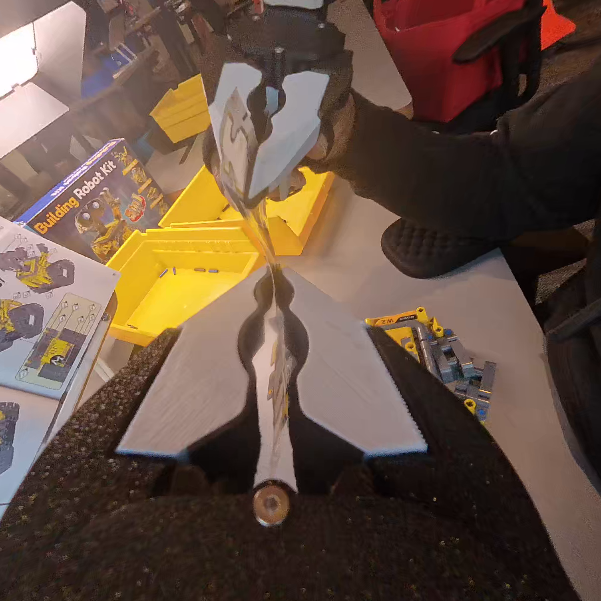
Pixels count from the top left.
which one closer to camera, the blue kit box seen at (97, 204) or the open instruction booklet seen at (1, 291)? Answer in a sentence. The open instruction booklet is closer.
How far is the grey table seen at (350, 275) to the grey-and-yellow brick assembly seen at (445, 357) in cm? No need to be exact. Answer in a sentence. The distance is about 25 centimeters.
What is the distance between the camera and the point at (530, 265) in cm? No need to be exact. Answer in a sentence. Its depth is about 49 centimeters.
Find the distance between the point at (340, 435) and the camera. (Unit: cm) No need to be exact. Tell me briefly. 7 centimeters or so.
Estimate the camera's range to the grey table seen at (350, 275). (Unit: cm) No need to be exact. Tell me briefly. Close to 51 centimeters.
